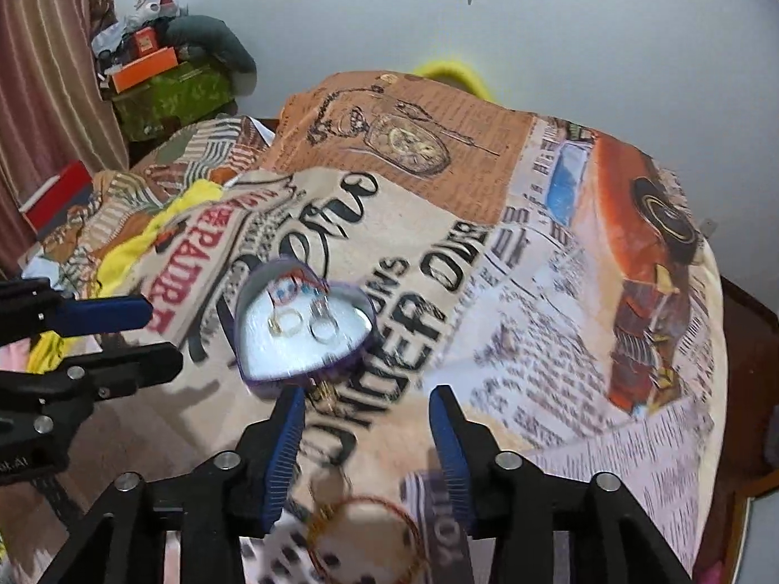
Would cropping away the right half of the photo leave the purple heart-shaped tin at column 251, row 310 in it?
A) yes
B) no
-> A) yes
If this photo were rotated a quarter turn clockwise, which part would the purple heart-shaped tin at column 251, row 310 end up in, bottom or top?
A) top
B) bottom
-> A) top
